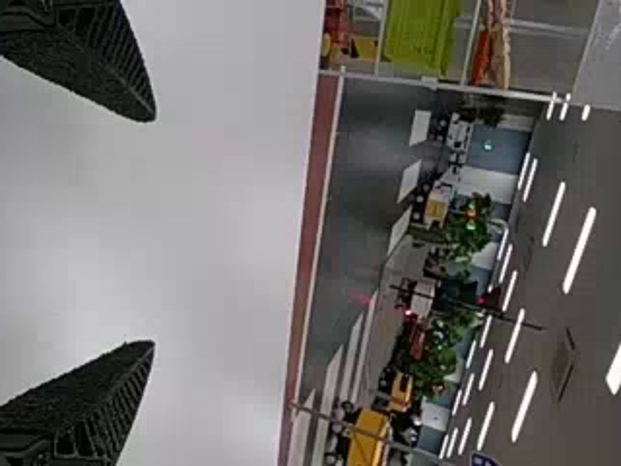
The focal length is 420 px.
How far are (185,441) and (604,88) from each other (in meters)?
1.569

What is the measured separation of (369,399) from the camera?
7620 millimetres

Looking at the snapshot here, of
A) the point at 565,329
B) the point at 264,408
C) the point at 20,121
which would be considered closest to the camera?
the point at 20,121

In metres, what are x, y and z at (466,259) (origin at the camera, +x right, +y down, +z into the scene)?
(3.231, 0.541, 8.568)

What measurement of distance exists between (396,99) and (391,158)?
2.336 feet

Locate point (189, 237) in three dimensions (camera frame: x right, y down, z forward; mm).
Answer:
(-101, 4, 356)

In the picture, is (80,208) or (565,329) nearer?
(80,208)

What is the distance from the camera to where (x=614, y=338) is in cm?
400.1

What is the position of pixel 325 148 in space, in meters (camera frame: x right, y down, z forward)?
(0.111, -0.624, 3.105)

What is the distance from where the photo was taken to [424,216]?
27.262ft

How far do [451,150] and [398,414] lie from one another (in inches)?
214.70

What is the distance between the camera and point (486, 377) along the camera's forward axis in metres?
8.519

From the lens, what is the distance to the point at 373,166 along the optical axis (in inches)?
179.16

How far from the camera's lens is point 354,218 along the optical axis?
14.124ft

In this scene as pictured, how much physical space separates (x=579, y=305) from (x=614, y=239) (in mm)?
1025

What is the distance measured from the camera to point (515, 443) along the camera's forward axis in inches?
249.33

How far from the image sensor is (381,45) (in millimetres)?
1341

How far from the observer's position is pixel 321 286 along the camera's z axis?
12.290 feet

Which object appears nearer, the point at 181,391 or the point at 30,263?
the point at 30,263

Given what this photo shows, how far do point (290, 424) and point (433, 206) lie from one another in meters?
5.644

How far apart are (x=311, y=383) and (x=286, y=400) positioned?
66.0 cm

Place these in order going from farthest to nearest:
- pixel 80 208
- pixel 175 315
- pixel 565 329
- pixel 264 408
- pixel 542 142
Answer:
pixel 542 142 → pixel 565 329 → pixel 264 408 → pixel 175 315 → pixel 80 208

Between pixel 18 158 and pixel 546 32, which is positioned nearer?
pixel 18 158
